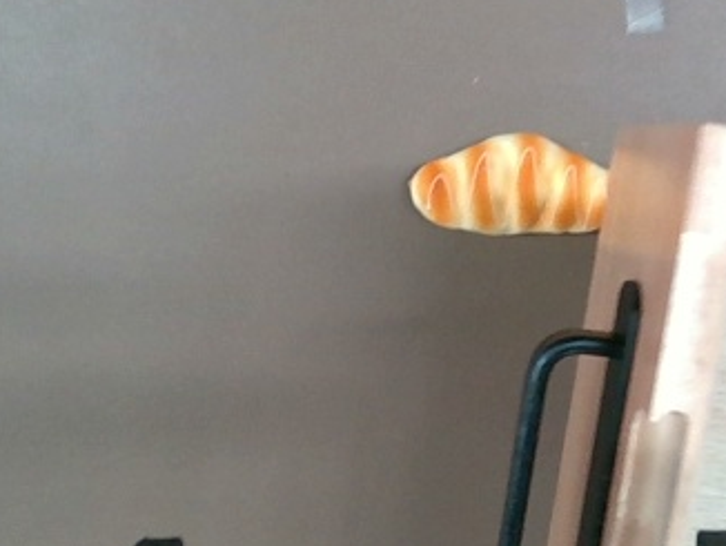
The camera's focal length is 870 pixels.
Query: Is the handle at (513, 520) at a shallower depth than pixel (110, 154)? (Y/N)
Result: Y
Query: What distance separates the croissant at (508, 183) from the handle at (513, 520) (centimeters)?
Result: about 25.3 centimeters
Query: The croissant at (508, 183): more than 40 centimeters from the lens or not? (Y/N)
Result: Y
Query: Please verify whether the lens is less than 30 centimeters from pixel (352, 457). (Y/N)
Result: N
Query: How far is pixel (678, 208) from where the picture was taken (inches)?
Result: about 10.1 inches
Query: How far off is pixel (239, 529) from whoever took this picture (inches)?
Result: about 23.8 inches
